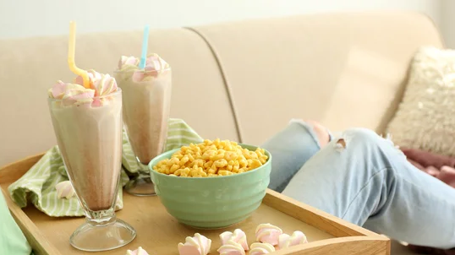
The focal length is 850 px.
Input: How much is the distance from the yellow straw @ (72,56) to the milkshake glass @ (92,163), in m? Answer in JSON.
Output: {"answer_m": 0.13}
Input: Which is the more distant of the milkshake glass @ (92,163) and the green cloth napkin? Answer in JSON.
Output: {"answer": "green cloth napkin"}
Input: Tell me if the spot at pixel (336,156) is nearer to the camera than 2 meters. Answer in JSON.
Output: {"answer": true}
